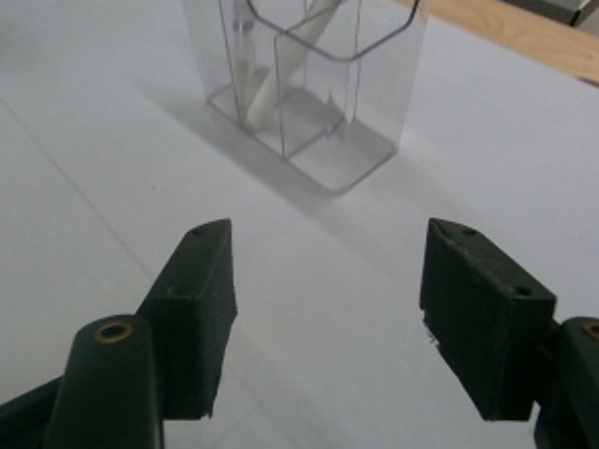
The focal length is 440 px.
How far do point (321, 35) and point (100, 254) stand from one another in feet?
0.527

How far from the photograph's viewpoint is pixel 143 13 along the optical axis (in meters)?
0.379

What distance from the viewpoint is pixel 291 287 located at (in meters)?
0.212

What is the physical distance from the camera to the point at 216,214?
0.792 ft

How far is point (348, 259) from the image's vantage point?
0.726 feet

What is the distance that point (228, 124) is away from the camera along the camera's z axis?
286 mm

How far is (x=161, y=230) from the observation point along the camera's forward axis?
0.236 m

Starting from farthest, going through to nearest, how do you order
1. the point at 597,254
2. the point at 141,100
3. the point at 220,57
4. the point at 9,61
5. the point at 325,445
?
the point at 9,61 > the point at 141,100 > the point at 220,57 > the point at 597,254 > the point at 325,445

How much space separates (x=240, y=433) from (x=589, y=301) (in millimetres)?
168

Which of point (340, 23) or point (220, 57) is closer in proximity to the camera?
point (340, 23)

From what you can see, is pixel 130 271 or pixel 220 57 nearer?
pixel 130 271

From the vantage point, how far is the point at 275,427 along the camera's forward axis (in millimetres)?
174

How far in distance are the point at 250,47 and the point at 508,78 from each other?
193 millimetres

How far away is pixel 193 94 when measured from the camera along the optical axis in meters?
0.308

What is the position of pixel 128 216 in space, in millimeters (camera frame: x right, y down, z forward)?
(-95, -4, 243)

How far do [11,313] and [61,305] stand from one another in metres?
0.025

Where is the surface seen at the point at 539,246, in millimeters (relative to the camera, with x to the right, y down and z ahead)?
(121, 11, 224)
